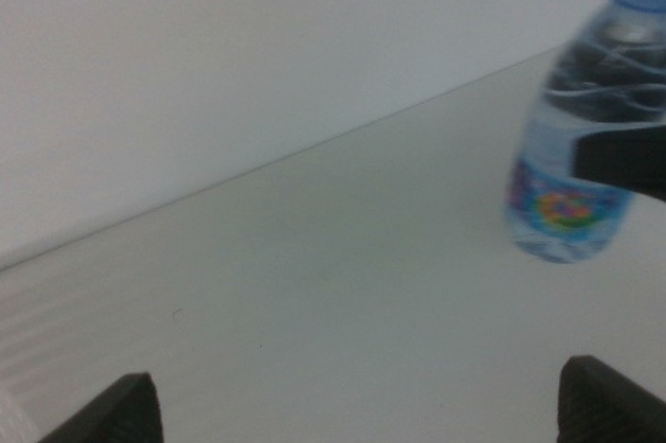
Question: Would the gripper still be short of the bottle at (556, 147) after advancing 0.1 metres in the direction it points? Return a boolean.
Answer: true

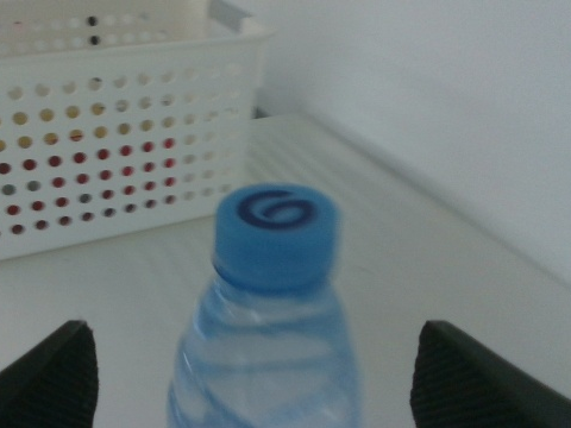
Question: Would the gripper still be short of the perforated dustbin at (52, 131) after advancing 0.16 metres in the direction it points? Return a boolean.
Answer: true

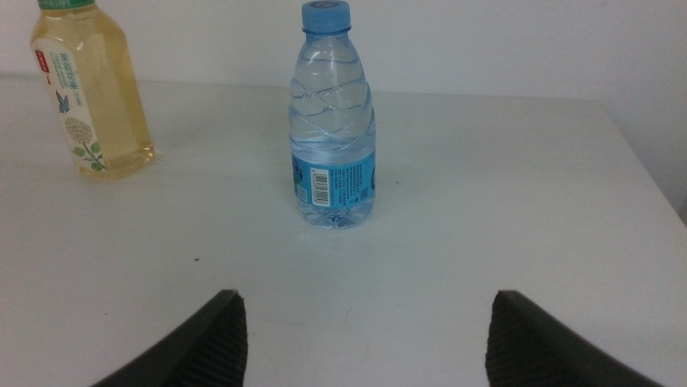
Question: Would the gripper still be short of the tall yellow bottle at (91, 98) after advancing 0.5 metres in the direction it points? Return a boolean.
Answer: false

